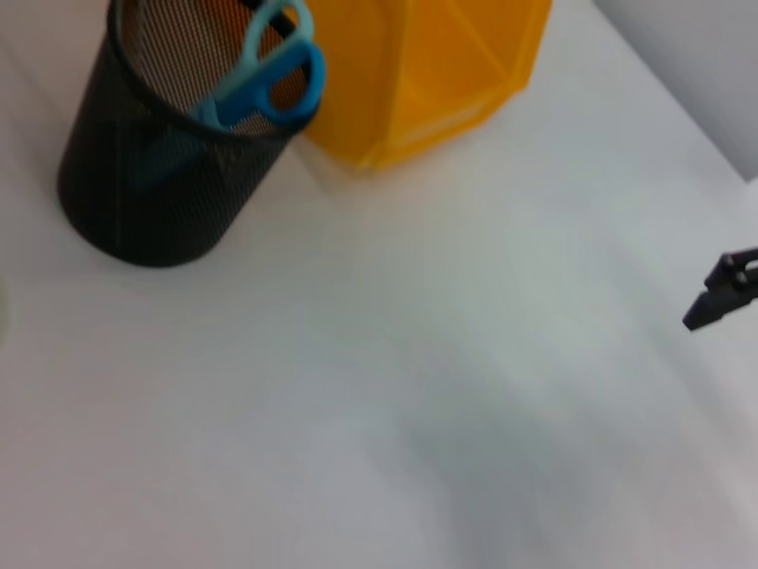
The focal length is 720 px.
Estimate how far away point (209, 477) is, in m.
0.30
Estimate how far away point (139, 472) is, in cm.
28.9
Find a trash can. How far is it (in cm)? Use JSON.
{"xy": [415, 71], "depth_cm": 48.1}
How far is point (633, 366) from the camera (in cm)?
48.3
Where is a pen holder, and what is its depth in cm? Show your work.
Position in the image: (148, 178)
Edges: (85, 98), (277, 157)
Span in the image = √((277 - 85)² + (157 - 98)²) = 201 px
Real span ≈ 7.5 cm
Distance from the camera = focal length · real span / span in the image = 720 · 7.5 / 201 = 26.9 cm
